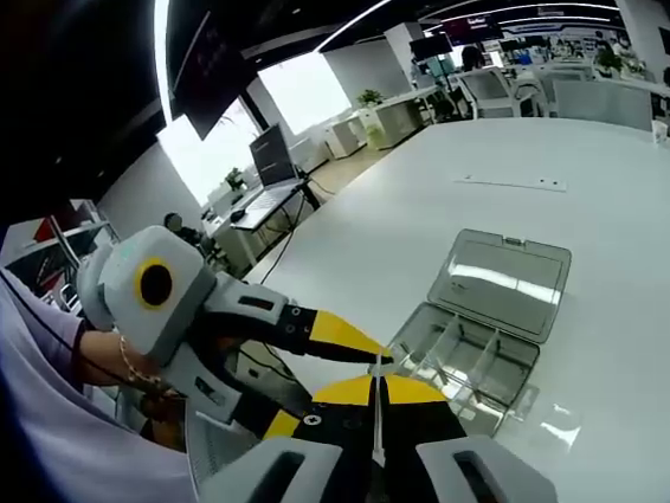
Operator: How far is the spot at x=555, y=202 from me, looking through this camera?
A) 33.6 centimeters B) 66.2 centimeters C) 17.1 centimeters
Robot: A) 33.6 centimeters
Operator: distance the spot at x=567, y=185 and the spot at x=424, y=414
A) 57.8 centimeters B) 28.6 centimeters C) 117.1 centimeters
Robot: A) 57.8 centimeters
Operator: Which of the spot at x=424, y=414 and the spot at x=411, y=233 is at the front, depth-wise?
A) the spot at x=424, y=414 B) the spot at x=411, y=233
Robot: A) the spot at x=424, y=414
Operator: Camera distance of the spot at x=346, y=445?
A) 20.9 centimeters B) 8.6 centimeters C) 5.5 centimeters D) 13.4 centimeters
Robot: C) 5.5 centimeters
Operator: Check if the spot at x=540, y=304 is closer to camera than the spot at x=567, y=185.
A) No B) Yes
Robot: B) Yes
Operator: What's the camera's distance to the spot at x=516, y=363?
A) 8.0 centimeters B) 20.5 centimeters C) 12.8 centimeters
Robot: B) 20.5 centimeters
Operator: Estimate, in the real 3D scene, the distance from the spot at x=411, y=233 to the spot at x=540, y=304.
A) 32.9 centimeters B) 23.1 centimeters
Robot: A) 32.9 centimeters
